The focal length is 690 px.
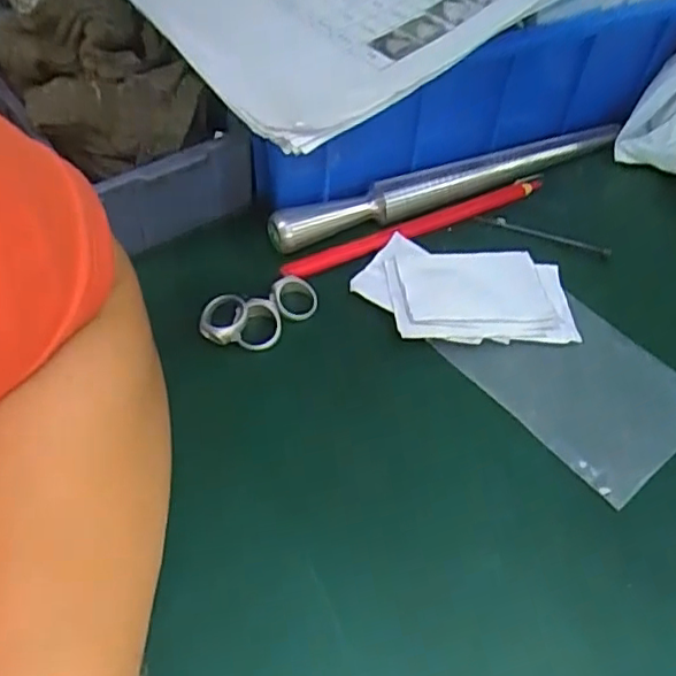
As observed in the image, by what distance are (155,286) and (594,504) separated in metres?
0.236

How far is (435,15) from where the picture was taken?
0.326 metres

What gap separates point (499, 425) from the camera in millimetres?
305

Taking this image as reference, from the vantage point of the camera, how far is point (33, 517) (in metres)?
0.207

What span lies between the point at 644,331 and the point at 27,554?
29.4 centimetres

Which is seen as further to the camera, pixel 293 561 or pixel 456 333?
pixel 456 333

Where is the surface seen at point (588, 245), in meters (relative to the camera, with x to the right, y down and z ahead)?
(0.138, -0.051, 0.377)

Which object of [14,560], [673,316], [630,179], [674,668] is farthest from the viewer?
[630,179]

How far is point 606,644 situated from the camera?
0.253 metres

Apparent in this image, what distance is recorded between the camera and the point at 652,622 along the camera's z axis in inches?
10.20

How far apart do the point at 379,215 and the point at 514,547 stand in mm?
184

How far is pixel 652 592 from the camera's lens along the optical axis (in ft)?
0.873

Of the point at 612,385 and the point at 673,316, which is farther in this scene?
the point at 673,316

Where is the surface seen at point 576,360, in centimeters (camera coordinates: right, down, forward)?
(11.4, 1.1, 32.7)

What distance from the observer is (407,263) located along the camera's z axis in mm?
353

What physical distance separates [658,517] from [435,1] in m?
0.261

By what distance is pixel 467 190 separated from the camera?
1.279 feet

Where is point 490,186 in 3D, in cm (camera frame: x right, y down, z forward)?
(8.8, -8.7, 39.4)

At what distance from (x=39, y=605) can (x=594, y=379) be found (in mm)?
247

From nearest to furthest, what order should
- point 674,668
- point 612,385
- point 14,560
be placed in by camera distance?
point 14,560
point 674,668
point 612,385

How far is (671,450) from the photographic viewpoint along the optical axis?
0.299 m

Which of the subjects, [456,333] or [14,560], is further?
[456,333]

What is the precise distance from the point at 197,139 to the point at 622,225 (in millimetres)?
242
